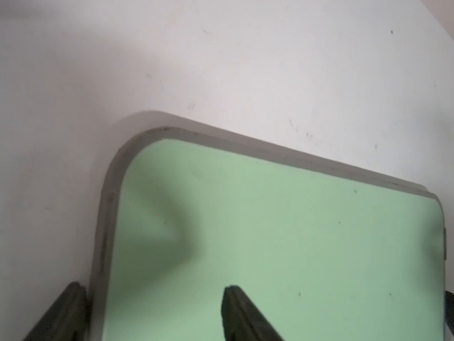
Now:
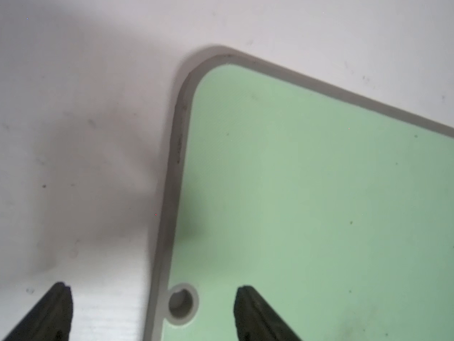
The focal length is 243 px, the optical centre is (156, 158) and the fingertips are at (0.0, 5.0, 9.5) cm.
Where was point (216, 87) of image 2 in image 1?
[151, 167]
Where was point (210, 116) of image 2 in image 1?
[144, 204]
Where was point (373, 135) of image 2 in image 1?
[317, 197]
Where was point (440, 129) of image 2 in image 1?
[377, 181]
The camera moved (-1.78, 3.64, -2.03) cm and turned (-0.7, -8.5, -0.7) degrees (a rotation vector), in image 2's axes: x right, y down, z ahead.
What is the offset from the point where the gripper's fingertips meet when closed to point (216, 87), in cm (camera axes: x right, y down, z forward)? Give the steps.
Same point in image 1: (151, 167)
Lens distortion: small
Without the rotation = (151, 167) rotated by (0.7, 8.5, 0.7) degrees = (187, 164)
Parallax in y = 164 − 87 = 77 px
Pixels from centre = 164 − 158 = 6 px
Depth = (focal length × move down − pixels from centre × move ahead) / parallax = (243 × 3.64 − 6 × (-2.03)) / 77 = (884.52 − (-12.18)) / 77 = 896.7 / 77 = 11.6 cm
Right of the camera ≈ 2.9 cm
Down from the camera ≈ -3.2 cm
From the fingertips = (right, down, depth) − fingertips = (2.9, -3.2, 11.6) − (0.0, 5.0, 9.5) = (2.9, -8.2, 2.1) cm
Between the fingers? no
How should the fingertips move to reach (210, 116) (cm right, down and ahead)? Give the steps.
Same point in image 1: (144, 204)
Lens distortion: small
Without the rotation = (144, 204) rotated by (0.7, 8.5, 0.7) degrees = (180, 201)
Parallax in y = 201 − 116 = 85 px
Pixels from centre = 201 − 158 = 43 px
Depth = (focal length × move down − pixels from centre × move ahead) / parallax = (243 × 3.64 − 43 × (-2.03)) / 85 = (884.52 − (-87.29)) / 85 = 971.81 / 85 = 11.4 cm
Right of the camera = (x − centre x) × depth / focal length = (210 − 156) × 11.4 / 243 = 2.5 cm
Down from the camera = (y − centre y) × depth / focal length = (116 − 158) × 11.4 / 243 = -2.0 cm
From the fingertips = (right, down, depth) − fingertips = (2.5, -2.0, 11.4) − (0.0, 5.0, 9.5) = (2.5, -7.0, 1.9) cm
Between the fingers? no
